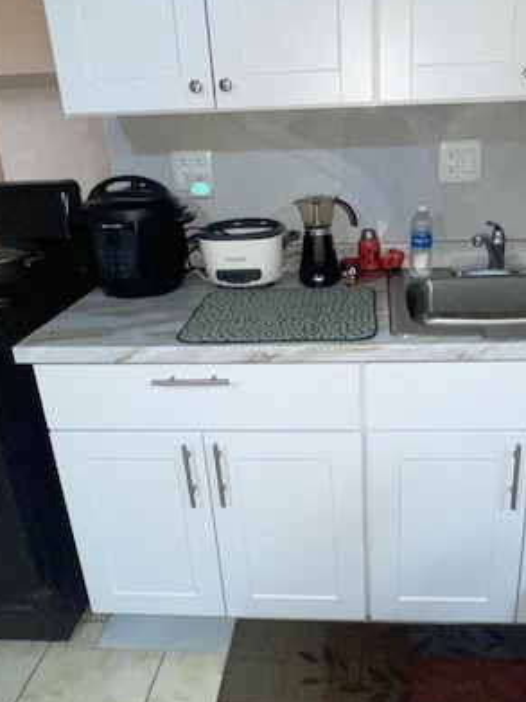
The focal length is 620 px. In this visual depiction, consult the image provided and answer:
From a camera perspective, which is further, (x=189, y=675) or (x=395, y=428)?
(x=189, y=675)

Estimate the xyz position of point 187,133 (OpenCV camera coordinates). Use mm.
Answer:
(-214, -651, 1886)

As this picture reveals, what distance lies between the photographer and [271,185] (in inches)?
74.5

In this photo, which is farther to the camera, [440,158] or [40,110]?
[40,110]

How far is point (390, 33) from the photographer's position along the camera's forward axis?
54.9 inches

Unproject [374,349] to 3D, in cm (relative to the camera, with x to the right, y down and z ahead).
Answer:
(25, 0, 137)

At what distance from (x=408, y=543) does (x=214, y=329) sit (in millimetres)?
732

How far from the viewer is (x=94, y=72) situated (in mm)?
1542

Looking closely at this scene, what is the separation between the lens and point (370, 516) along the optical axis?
155cm

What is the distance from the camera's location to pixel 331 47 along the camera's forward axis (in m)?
1.43

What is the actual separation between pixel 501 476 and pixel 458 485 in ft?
0.35

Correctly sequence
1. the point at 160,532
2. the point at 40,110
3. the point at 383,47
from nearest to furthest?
1. the point at 383,47
2. the point at 160,532
3. the point at 40,110

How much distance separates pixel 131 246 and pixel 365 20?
804mm

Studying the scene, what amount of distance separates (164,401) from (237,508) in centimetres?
34

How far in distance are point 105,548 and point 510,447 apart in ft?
3.58

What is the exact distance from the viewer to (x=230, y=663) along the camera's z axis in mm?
1734

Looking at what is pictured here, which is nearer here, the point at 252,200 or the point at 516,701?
the point at 516,701

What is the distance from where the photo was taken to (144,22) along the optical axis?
4.86ft

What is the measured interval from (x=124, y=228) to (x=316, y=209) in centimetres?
52

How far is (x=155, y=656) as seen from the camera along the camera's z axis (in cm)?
179

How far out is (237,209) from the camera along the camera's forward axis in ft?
6.36

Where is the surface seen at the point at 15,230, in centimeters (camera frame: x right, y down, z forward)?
(-71, -36, 192)

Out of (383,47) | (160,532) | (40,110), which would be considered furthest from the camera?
(40,110)
